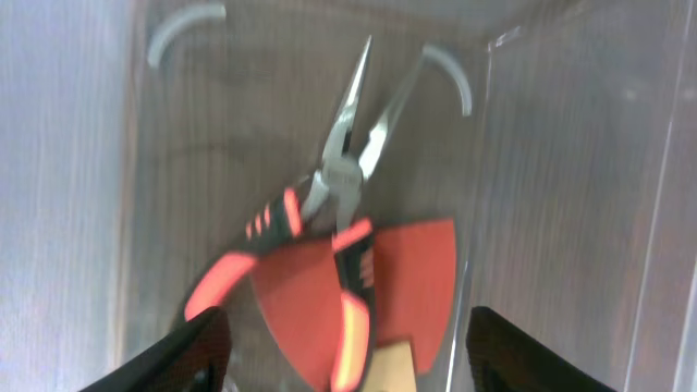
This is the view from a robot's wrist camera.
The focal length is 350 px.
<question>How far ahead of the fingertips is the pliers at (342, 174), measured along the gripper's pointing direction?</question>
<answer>roughly 0.086 m</answer>
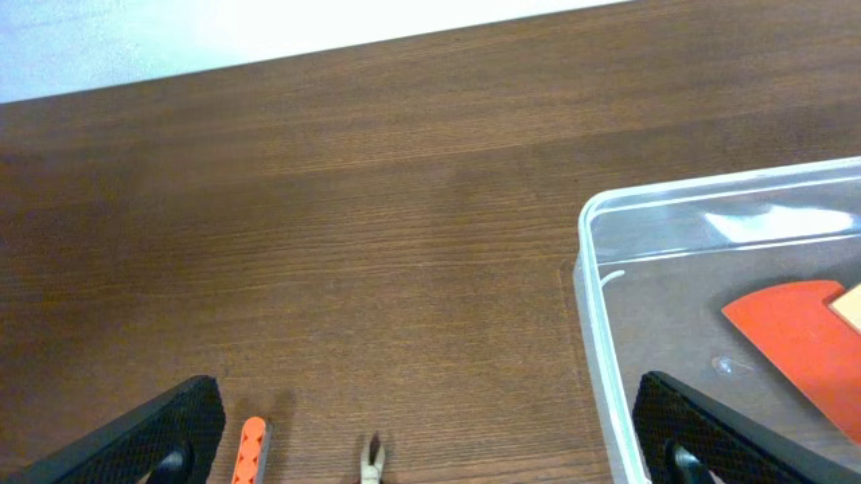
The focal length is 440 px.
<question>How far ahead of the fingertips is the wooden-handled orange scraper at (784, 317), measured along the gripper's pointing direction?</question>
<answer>roughly 0.169 m</answer>
